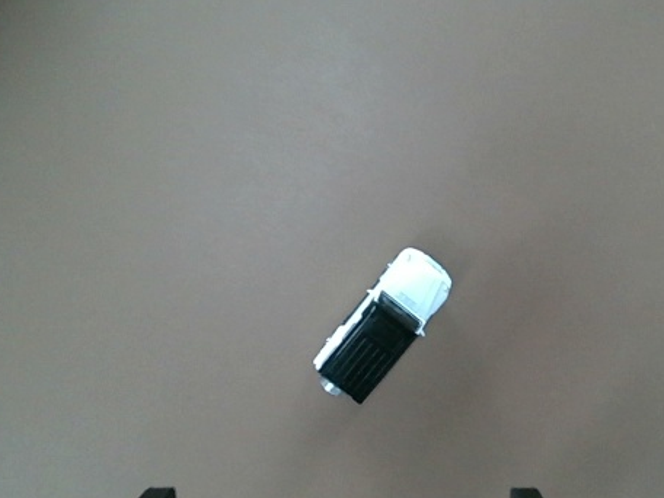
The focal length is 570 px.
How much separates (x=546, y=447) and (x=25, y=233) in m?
0.473

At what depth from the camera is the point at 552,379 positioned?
1.522 ft

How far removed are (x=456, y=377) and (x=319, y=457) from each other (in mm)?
137

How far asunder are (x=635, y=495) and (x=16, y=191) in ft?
1.921

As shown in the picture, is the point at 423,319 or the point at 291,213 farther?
the point at 291,213

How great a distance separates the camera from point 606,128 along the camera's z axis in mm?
449

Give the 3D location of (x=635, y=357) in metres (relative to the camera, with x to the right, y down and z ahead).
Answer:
(0.261, 0.093, 0.458)

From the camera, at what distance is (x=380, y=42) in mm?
456

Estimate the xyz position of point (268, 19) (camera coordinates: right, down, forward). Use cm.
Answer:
(-4.9, -18.0, 46.0)

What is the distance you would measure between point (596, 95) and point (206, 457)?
17.54 inches

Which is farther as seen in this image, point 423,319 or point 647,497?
point 647,497

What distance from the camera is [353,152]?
0.463m

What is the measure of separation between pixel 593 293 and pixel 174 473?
39.1 centimetres

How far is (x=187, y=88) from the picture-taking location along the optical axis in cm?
46.7

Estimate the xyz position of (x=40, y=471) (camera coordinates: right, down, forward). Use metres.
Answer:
(-0.250, 0.191, 0.493)

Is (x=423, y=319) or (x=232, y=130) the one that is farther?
(x=232, y=130)

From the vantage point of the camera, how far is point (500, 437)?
1.539 ft

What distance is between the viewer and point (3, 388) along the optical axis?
0.490 meters

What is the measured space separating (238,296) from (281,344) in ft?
0.177

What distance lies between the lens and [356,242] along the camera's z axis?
1.533 ft

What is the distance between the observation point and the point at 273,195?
1.537 ft
